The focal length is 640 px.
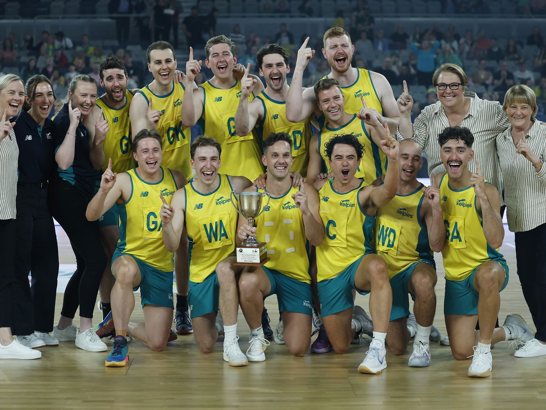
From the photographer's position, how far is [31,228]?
4163mm

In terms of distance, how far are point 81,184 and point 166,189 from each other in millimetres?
611

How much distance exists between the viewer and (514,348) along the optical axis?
14.2 ft

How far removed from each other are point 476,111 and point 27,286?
10.6 feet

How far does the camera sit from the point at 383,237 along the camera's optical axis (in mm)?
4268

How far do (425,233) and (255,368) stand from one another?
4.62ft

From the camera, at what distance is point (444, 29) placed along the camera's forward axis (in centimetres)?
1492

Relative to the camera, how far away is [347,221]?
4.23 meters

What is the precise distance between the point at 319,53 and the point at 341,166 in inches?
428

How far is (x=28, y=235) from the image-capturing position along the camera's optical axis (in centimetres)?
414

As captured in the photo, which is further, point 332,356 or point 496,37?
point 496,37

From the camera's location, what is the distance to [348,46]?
4648 millimetres

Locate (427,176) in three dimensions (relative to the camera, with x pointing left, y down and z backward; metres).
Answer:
(-2.62, -0.49, -10.92)

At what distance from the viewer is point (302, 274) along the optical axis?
4359mm

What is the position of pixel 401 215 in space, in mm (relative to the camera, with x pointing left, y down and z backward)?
(-851, 72, -4258)

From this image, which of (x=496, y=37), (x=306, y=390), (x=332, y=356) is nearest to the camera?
(x=306, y=390)

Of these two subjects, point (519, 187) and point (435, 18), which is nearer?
point (519, 187)

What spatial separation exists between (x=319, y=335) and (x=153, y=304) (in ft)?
3.79

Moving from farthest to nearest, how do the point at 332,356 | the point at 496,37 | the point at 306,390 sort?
1. the point at 496,37
2. the point at 332,356
3. the point at 306,390

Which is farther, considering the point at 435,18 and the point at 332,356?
the point at 435,18

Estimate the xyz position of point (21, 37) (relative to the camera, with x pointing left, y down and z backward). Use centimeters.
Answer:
(581, -387, -1478)

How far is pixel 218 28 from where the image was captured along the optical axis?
15161mm

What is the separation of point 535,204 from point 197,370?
95.0 inches
